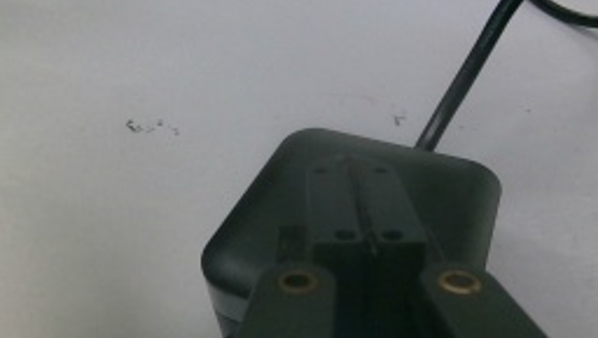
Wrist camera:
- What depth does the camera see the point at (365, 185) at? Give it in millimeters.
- 94 mm
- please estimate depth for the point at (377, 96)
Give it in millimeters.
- 258 mm
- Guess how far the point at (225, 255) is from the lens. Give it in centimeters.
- 11.3 cm
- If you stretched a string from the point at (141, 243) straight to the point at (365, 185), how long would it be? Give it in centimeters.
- 12.4 cm
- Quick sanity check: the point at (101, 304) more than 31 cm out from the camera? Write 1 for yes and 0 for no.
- 0
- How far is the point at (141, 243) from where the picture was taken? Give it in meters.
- 0.192 m
